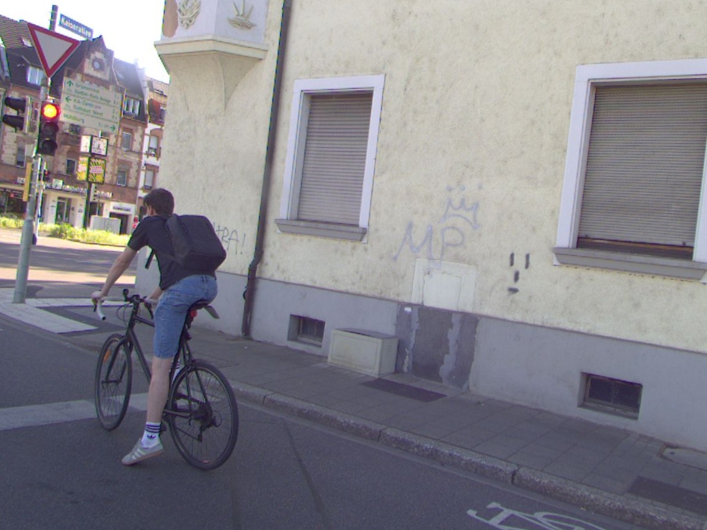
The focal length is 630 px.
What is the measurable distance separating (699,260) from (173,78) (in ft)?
27.3

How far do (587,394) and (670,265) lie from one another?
5.13ft

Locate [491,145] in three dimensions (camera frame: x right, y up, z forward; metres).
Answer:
(1.60, 1.32, 7.20)

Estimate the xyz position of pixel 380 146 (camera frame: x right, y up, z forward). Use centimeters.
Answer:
(35, 146, 809)

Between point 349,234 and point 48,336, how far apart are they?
4034 millimetres

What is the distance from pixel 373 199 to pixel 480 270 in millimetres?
1736

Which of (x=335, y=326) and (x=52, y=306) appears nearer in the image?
(x=335, y=326)

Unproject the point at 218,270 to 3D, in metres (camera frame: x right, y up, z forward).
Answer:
(-0.87, -0.04, 4.21)

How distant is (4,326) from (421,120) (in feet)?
20.0

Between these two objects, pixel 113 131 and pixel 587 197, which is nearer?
pixel 587 197

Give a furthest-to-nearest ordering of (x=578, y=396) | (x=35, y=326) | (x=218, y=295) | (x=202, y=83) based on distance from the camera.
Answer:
(x=202, y=83) > (x=35, y=326) > (x=578, y=396) > (x=218, y=295)

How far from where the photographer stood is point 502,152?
7.09m

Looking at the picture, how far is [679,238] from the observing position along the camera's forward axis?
6.13m

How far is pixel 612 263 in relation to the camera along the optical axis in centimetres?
625

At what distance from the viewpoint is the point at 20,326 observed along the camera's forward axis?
8973mm

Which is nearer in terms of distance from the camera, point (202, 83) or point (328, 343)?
point (328, 343)

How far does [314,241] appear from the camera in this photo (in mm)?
8660

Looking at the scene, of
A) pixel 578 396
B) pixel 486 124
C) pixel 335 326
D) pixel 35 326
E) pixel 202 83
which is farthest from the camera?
pixel 202 83

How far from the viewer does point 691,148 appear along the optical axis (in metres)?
6.09

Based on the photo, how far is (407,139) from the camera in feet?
25.8

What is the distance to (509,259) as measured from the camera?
700cm

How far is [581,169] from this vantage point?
21.6 ft

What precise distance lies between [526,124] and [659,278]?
2.18m
